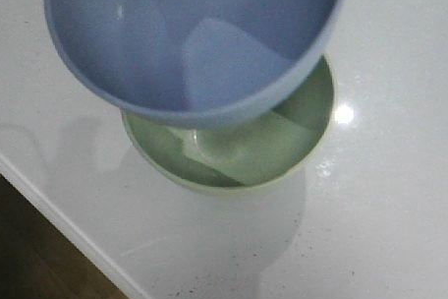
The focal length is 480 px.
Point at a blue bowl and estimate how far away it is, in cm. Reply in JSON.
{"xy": [180, 58], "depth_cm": 26.7}
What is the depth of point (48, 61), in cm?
38.0
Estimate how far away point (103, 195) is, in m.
0.342
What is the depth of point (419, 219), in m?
0.335
